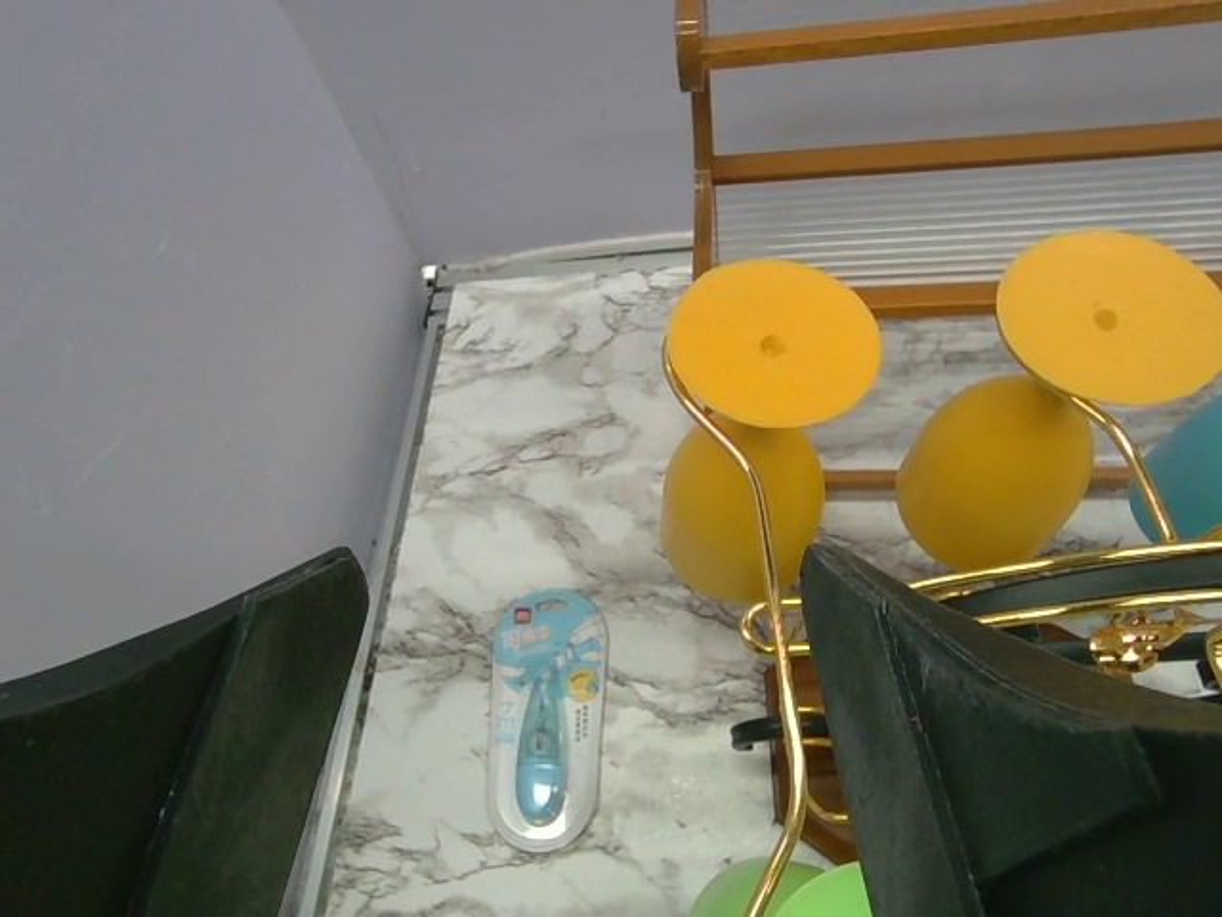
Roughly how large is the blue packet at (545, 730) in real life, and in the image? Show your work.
Actual size ≈ 16.9 cm
Endpoints: (540, 853), (552, 590)
Size in pixels = √((552 − 540)² + (853 − 590)²) = 263 px
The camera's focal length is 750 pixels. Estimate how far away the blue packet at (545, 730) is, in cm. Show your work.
Distance = focal length × actual size ÷ size in pixels = 750 × 16.9 ÷ 263 = 48.2 cm
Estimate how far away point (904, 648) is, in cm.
9.9
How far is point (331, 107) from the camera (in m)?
0.594
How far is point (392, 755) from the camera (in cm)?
49.8
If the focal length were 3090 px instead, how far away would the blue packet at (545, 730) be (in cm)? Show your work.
Distance = focal length × actual size ÷ size in pixels = 3090 × 16.9 ÷ 263 = 198.6 cm
